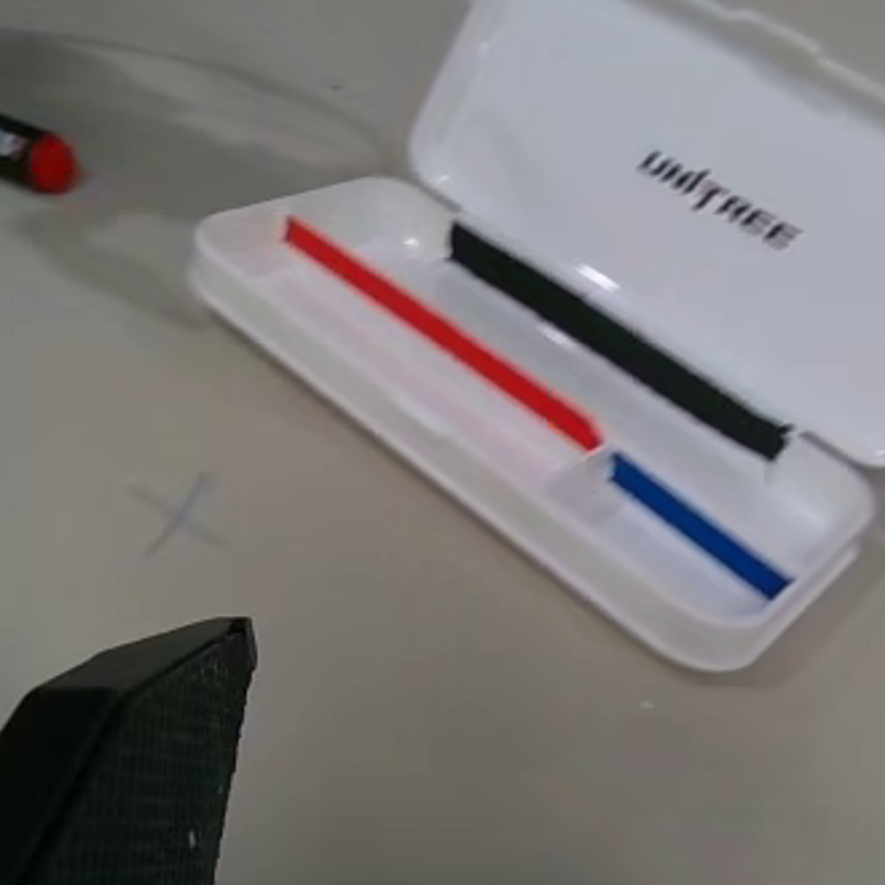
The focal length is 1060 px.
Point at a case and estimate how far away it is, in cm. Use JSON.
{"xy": [805, 248], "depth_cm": 28.4}
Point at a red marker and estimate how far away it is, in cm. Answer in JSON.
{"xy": [6, 148], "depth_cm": 30.7}
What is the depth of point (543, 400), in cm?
28.6
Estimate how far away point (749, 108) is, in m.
0.281
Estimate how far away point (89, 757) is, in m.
0.068
